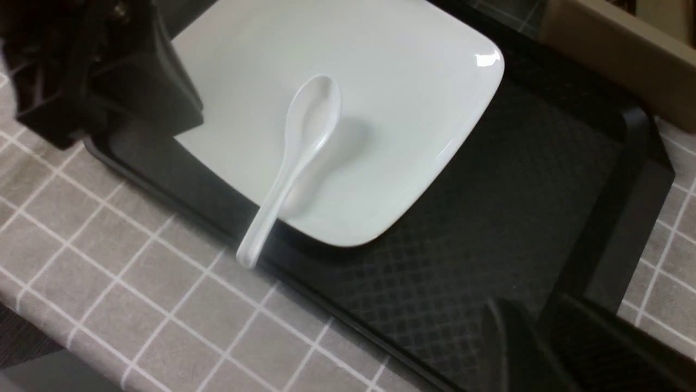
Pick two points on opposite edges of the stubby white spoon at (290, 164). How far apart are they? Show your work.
Physical span ≈ 16.1 cm
Endpoints: (245, 267), (330, 77)
Span in the image = √((330 - 245)² + (267 - 77)²) = 208 px
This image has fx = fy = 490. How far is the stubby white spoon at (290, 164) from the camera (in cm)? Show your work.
Depth = focal length × physical span / span in the image = 490 × 16.1 / 208 = 37.9 cm
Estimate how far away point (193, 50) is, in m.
0.415
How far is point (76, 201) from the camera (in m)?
0.377
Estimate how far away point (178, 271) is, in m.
0.365
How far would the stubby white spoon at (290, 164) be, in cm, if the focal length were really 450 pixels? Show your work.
Depth = focal length × physical span / span in the image = 450 × 16.1 / 208 = 34.8 cm
